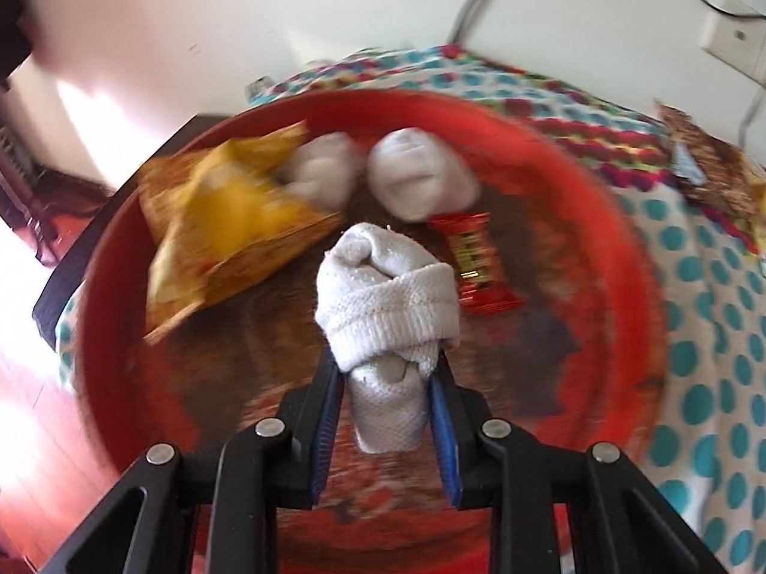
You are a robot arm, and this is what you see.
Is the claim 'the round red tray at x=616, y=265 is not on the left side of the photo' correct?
yes
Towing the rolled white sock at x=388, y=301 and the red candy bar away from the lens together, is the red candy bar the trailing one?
no
